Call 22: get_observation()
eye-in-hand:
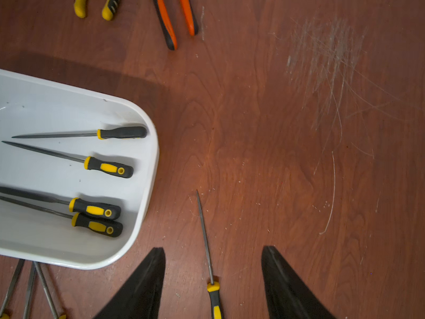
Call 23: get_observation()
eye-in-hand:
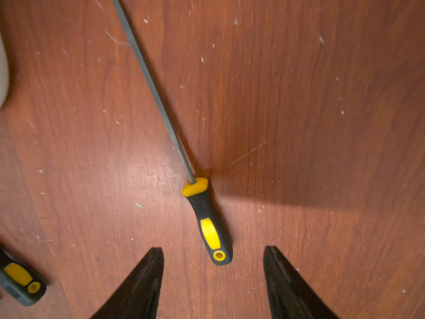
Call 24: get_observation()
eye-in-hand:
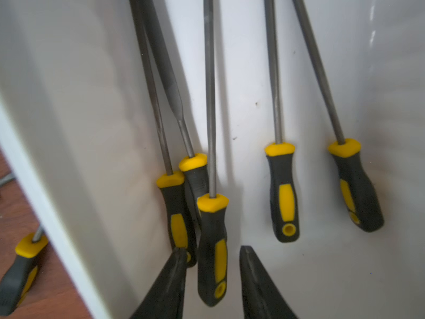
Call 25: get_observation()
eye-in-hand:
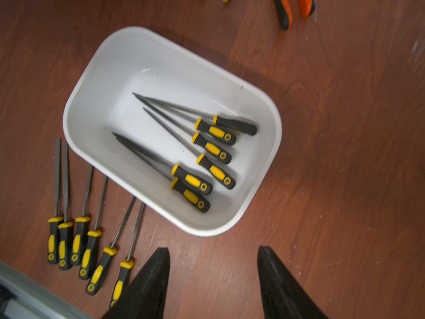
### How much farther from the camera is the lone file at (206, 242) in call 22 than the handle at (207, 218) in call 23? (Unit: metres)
0.130

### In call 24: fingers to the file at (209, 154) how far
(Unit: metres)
0.052

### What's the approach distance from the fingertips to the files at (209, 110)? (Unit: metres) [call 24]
0.037

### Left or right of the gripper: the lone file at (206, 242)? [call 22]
left

